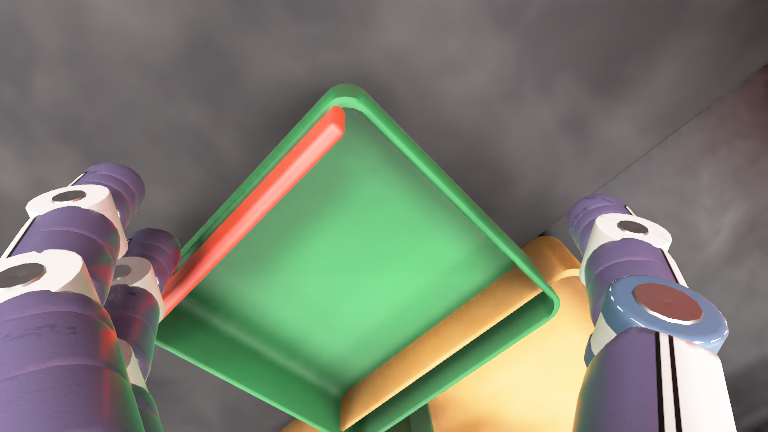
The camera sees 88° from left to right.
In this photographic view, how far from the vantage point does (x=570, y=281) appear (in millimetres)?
204

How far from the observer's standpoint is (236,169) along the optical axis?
0.526 ft

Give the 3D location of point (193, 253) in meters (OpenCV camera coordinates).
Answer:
(-0.068, 0.013, 0.143)

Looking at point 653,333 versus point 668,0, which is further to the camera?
point 668,0

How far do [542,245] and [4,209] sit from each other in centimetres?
22.8

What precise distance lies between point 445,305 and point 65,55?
181 millimetres

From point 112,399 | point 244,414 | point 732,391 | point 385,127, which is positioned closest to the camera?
point 112,399

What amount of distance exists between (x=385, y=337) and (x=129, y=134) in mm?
144

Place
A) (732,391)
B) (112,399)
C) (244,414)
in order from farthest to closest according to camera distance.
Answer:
(732,391) → (244,414) → (112,399)

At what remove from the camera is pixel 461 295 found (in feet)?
0.630

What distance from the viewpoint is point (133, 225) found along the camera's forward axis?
16.9 centimetres

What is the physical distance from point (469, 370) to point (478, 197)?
0.262 feet

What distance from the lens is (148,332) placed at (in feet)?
0.310

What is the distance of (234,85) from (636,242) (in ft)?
0.451

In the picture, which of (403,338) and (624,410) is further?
(403,338)

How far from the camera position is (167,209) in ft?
0.546

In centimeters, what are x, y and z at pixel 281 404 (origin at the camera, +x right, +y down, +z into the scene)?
(-4.8, 8.8, 18.6)

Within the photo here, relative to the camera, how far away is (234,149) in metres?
0.156

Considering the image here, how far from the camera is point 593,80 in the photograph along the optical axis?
15.3 centimetres

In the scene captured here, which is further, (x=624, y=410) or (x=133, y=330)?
(x=133, y=330)

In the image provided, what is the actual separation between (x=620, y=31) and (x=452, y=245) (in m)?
0.103

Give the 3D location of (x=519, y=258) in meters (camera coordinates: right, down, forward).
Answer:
(0.053, 0.017, 0.155)

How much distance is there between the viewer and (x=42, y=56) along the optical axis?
0.136m
